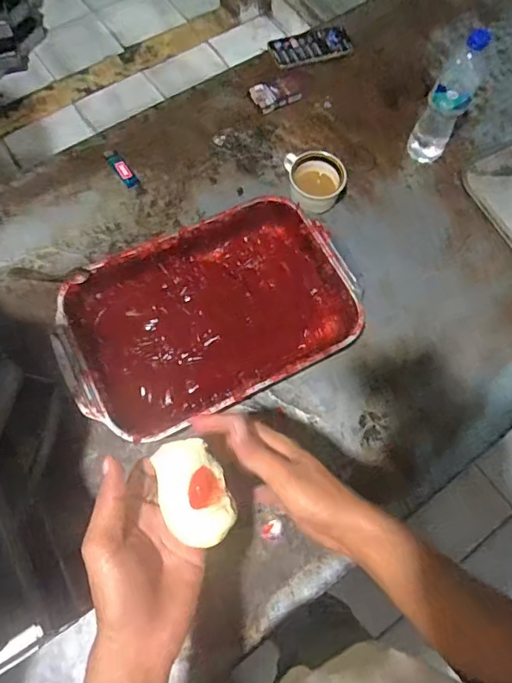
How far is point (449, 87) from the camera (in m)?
0.78
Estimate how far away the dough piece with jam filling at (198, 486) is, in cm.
39.5
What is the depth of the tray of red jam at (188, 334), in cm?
73.4
